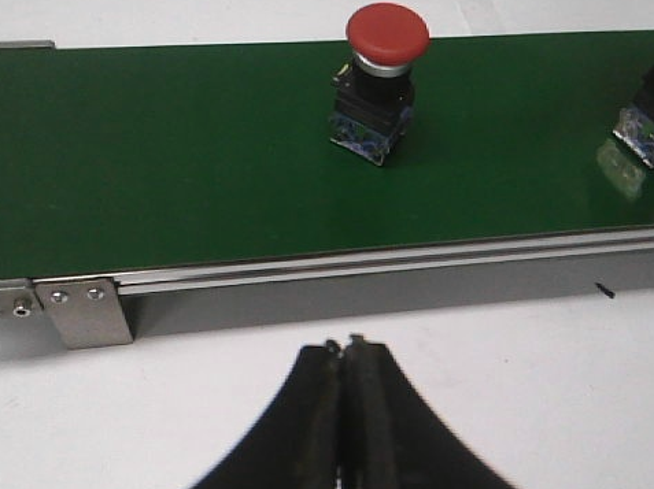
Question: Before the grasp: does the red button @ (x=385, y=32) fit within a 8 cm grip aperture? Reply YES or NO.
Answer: YES

